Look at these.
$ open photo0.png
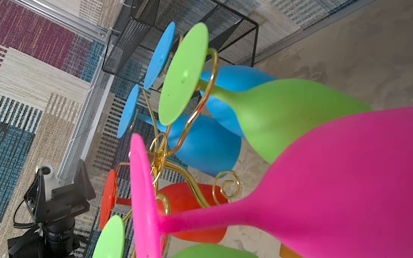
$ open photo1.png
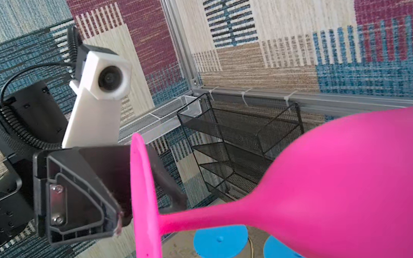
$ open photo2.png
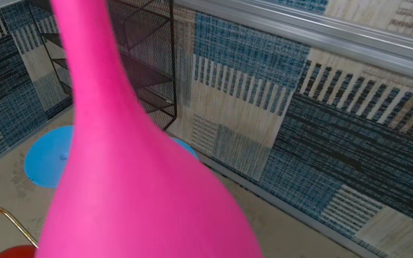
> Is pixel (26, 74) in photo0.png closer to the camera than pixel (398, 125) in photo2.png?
Nope.
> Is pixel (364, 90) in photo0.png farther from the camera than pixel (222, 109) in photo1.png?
Nope.
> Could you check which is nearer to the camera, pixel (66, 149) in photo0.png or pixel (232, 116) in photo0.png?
pixel (232, 116) in photo0.png
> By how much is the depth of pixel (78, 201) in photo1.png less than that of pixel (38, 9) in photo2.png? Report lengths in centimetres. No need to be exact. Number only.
46
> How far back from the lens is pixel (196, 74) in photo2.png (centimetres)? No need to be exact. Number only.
59
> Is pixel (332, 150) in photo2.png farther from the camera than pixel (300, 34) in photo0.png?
Nope.
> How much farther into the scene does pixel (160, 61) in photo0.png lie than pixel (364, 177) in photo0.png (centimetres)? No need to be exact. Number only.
16
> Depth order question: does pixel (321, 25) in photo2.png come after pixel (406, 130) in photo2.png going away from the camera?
Nope.
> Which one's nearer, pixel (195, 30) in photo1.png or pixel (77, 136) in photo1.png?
pixel (77, 136) in photo1.png
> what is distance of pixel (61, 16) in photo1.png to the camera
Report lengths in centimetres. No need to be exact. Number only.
64
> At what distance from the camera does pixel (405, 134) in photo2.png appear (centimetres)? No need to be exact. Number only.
45
